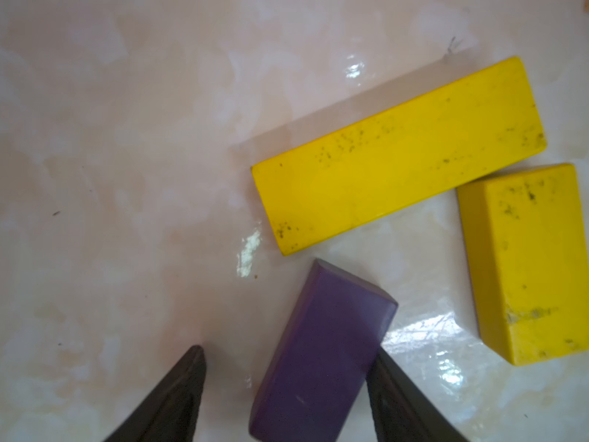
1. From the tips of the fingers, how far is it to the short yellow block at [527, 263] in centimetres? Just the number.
8.7
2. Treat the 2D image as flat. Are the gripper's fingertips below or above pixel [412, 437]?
above
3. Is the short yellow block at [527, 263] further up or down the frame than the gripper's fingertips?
up
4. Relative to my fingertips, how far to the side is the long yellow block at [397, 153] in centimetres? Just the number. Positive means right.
3.4
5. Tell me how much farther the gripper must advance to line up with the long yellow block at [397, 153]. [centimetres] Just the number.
1.5
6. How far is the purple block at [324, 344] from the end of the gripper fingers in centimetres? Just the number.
2.3
